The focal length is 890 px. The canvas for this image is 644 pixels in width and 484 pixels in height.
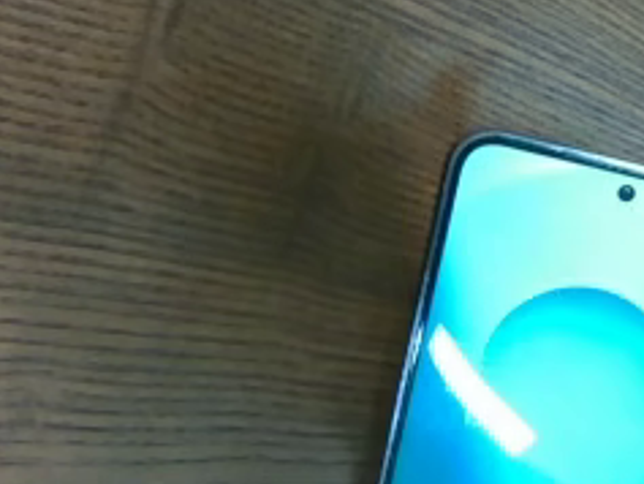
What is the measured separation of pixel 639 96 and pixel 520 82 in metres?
0.041

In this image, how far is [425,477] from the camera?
7.49 inches

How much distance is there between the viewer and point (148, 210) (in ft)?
0.494

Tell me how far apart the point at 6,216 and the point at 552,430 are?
11.7 centimetres

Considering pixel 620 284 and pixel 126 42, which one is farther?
pixel 620 284

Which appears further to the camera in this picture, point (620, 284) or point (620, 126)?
point (620, 126)

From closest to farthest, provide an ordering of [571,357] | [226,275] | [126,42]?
[126,42]
[226,275]
[571,357]

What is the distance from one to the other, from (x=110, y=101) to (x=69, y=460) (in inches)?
2.35

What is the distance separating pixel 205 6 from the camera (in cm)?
14.5

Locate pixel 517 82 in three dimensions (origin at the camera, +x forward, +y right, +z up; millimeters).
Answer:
(183, 41, 34)

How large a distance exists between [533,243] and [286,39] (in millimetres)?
63

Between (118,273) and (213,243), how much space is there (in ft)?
0.052

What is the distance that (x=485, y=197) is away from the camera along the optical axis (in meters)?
0.175

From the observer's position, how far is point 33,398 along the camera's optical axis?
0.495 ft

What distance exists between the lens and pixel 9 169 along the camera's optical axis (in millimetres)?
138

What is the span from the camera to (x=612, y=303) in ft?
0.591

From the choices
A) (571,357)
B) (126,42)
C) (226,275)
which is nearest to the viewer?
(126,42)

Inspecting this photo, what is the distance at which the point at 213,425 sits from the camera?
17.0 centimetres

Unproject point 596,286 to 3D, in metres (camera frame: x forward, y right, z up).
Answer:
(0.179, 0.057, -0.009)

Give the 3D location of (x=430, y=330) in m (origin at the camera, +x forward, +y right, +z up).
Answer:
(0.181, 0.022, -0.018)

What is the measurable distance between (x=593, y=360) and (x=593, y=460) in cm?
2.6

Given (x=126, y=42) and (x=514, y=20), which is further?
(x=514, y=20)

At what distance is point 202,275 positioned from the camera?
0.523 feet
